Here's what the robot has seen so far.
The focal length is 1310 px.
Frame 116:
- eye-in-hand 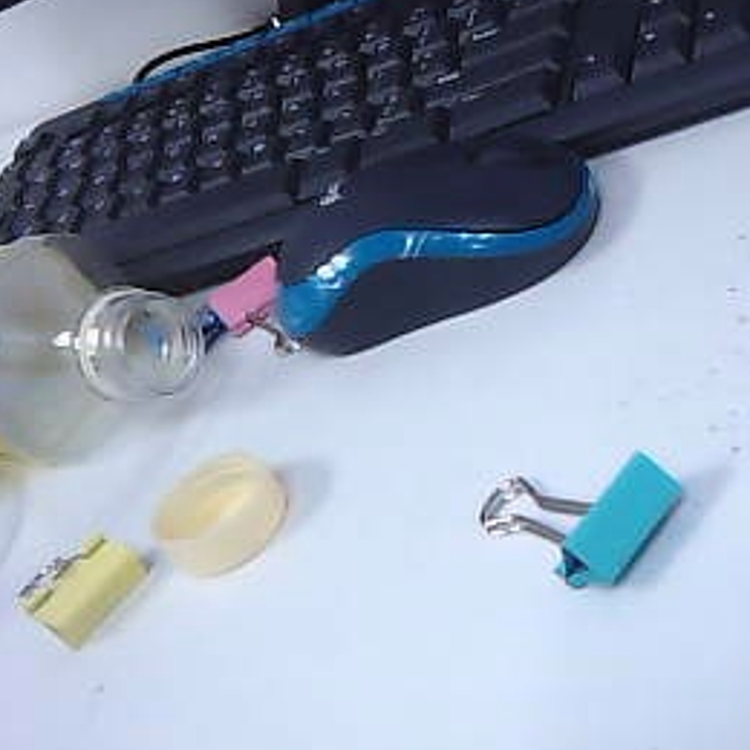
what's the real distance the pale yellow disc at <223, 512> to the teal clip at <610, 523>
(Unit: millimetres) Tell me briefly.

~113 millimetres

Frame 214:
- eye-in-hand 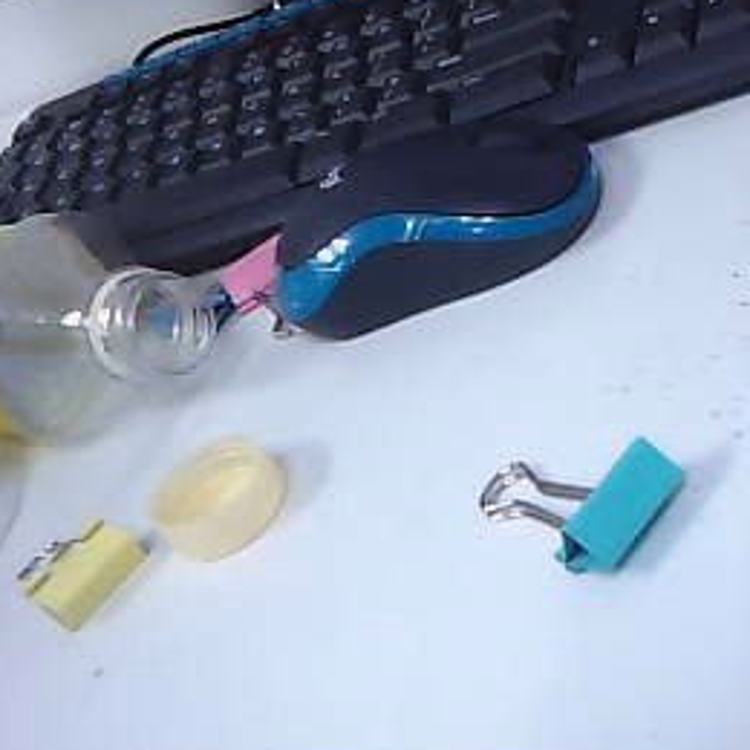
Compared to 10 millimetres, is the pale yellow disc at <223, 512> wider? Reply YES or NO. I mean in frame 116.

YES

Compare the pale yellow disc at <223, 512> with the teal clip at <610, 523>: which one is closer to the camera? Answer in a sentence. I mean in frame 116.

The teal clip is closest.

